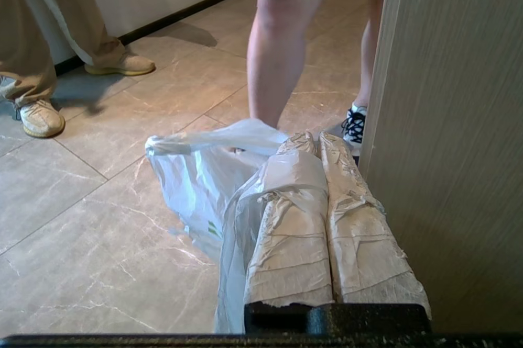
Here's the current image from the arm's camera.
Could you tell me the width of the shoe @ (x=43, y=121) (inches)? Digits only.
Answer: 5.3
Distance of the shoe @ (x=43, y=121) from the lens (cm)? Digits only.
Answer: 120.8
